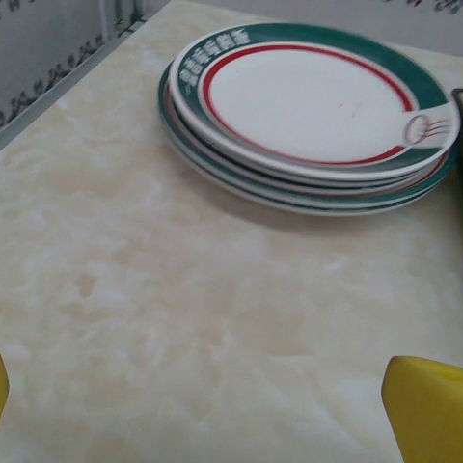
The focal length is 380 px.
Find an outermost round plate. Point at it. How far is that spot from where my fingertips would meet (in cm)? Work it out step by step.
Where the fingertips would meet: pixel (194, 373), depth ~ 9.4 cm
Outermost round plate: pixel (316, 101), depth ~ 25.7 cm
Ahead = object depth - fingertip depth = 25.7 - 9.4 = 16.3 cm
Right of the fingertips ~ 8.5 cm
Down from the fingertips ~ -12.5 cm
Straight-line distance = sqrt(ahead**2 + right**2 + down**2) = sqrt(16.3**2 + 8.5**2 + (-12.5)**2) = 22.2 cm
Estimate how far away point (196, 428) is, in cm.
15.4
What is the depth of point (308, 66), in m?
0.282
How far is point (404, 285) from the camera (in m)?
0.202
